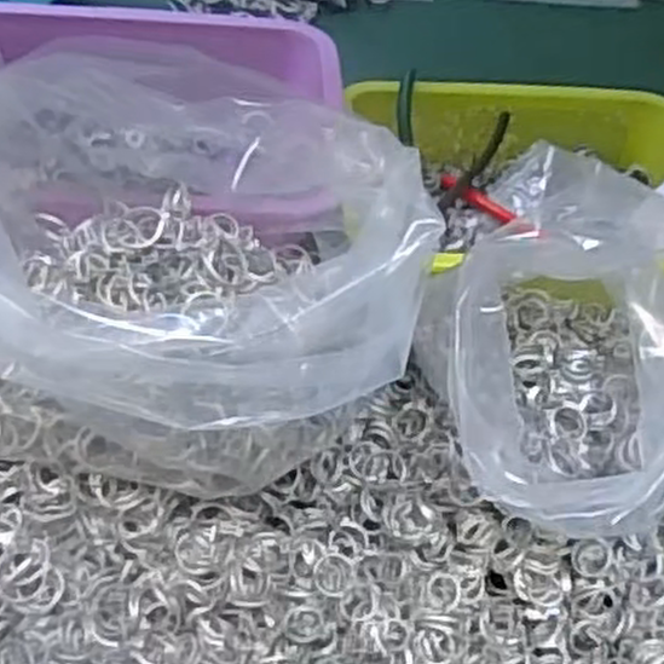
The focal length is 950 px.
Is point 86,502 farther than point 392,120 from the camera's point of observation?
No

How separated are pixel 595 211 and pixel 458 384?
1.018 feet

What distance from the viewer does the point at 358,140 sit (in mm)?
410

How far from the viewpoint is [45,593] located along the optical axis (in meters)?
0.429

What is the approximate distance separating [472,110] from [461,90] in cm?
1.9

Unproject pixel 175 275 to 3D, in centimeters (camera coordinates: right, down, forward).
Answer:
(-6.8, -2.5, 41.5)

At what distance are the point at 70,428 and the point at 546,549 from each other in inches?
9.52

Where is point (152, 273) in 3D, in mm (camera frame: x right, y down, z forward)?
(-78, -25, 412)

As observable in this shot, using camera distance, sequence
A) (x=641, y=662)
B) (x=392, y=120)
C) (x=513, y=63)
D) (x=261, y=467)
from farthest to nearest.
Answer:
(x=513, y=63)
(x=392, y=120)
(x=641, y=662)
(x=261, y=467)

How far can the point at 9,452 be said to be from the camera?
1.385ft

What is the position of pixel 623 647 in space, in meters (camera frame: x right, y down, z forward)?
(0.142, 0.154, 0.462)

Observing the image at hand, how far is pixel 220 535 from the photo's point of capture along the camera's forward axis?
440mm

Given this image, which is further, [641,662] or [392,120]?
[392,120]

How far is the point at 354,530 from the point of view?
0.489 meters

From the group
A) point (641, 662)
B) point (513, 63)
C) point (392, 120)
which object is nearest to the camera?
point (641, 662)

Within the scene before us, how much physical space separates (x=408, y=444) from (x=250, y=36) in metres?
0.387

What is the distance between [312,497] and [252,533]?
0.043 metres

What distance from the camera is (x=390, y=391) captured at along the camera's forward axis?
0.524m

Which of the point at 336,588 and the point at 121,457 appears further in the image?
the point at 336,588

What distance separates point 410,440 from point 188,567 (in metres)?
0.130

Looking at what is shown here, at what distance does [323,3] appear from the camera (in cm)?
90.0

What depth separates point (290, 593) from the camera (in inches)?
18.23

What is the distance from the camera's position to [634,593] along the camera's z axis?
0.475 m
